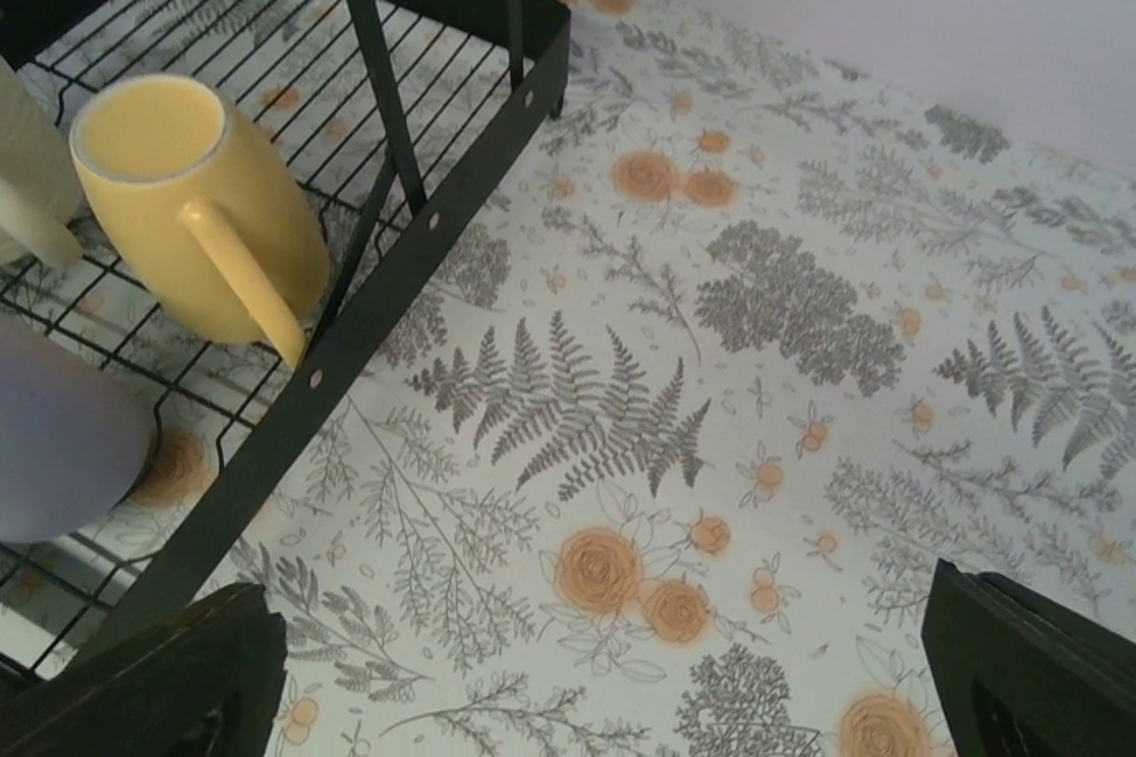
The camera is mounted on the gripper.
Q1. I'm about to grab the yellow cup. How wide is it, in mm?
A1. 75

